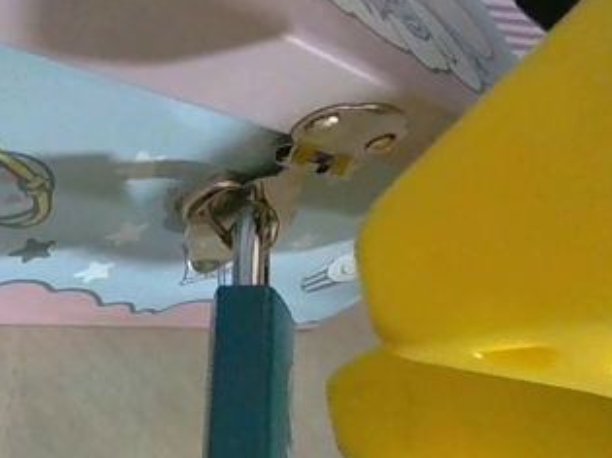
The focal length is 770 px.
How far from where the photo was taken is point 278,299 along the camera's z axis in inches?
3.80

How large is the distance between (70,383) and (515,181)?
0.297 feet

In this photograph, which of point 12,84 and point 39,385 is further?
point 39,385

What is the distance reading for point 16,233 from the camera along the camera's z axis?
10.0cm

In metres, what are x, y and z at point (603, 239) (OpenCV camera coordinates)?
(0.023, 0.001, 0.061)

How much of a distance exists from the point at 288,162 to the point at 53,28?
4.1cm

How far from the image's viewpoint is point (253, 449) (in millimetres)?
86

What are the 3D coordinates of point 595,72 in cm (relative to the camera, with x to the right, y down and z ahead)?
(2.3, -1.3, 6.5)

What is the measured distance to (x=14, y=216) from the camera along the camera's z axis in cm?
9.6

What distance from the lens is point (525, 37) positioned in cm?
61.3

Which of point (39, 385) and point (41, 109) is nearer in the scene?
point (41, 109)

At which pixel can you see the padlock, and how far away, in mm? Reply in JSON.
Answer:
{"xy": [249, 394], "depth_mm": 89}

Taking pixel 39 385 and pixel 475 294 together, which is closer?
pixel 475 294

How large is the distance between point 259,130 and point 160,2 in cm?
2.6

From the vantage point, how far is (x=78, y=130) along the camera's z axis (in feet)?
0.277

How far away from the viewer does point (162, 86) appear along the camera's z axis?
0.258ft

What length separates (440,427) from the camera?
11.7cm
